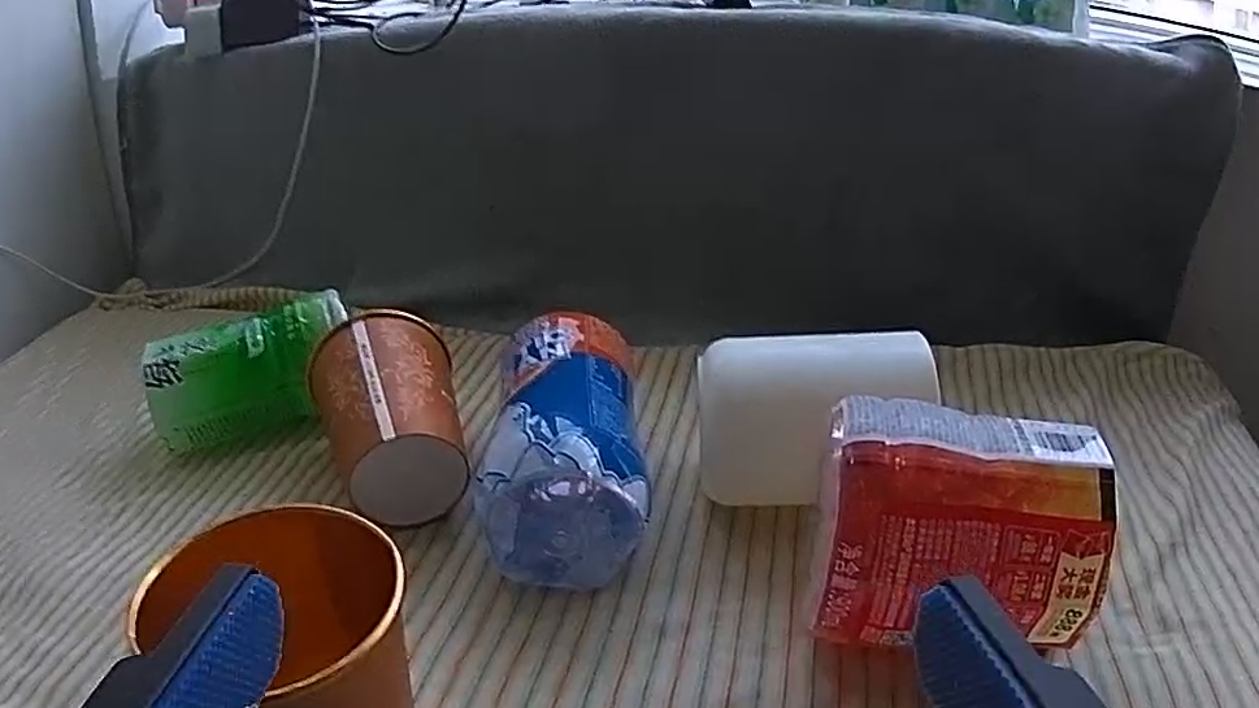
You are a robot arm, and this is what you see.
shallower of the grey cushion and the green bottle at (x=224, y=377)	the green bottle
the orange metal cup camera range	17 centimeters
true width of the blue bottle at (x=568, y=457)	6 centimeters
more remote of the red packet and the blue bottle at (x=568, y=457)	the blue bottle
